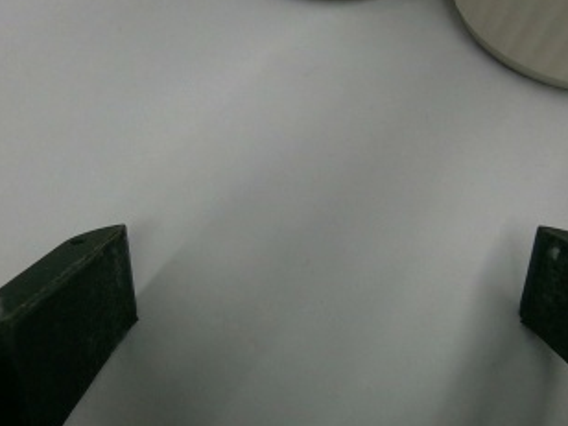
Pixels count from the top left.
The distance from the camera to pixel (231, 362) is 9 cm.
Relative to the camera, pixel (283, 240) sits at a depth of 10 cm.
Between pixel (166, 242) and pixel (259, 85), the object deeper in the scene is pixel (259, 85).
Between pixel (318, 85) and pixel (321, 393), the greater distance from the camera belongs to pixel (318, 85).
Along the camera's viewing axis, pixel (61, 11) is 14 cm out.
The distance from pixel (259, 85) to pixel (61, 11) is 8 cm.
